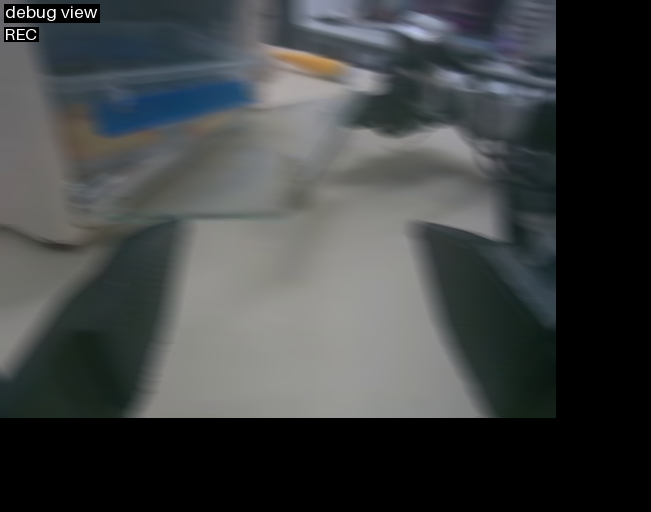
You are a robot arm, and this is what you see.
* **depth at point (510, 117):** 37 centimeters.
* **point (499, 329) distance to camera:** 6 centimeters.
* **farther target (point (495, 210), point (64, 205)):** Point (495, 210).
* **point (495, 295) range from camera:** 7 centimeters.
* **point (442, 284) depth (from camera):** 9 centimeters.
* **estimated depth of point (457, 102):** 37 centimeters.
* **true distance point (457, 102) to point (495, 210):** 12 centimeters.
